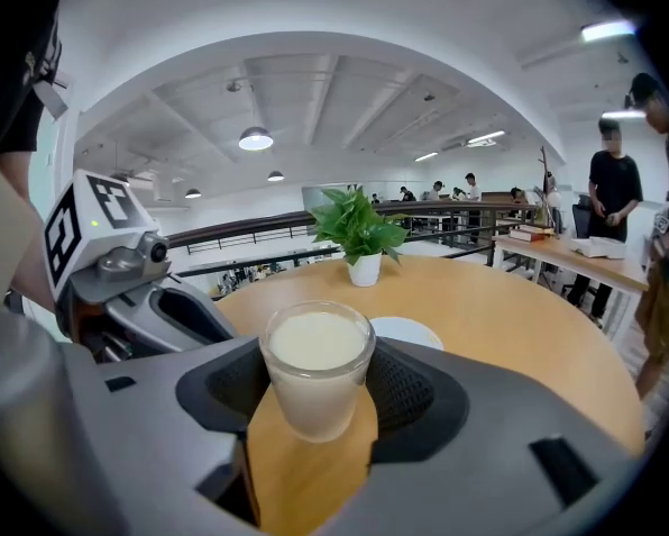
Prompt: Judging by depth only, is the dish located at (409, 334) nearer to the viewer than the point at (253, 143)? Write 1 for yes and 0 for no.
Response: 1

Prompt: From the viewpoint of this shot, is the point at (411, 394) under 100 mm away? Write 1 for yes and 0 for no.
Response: 1

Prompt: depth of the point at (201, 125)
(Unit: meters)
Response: Depth: 2.309 m.

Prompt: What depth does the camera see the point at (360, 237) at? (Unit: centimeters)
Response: The depth is 42.4 cm.

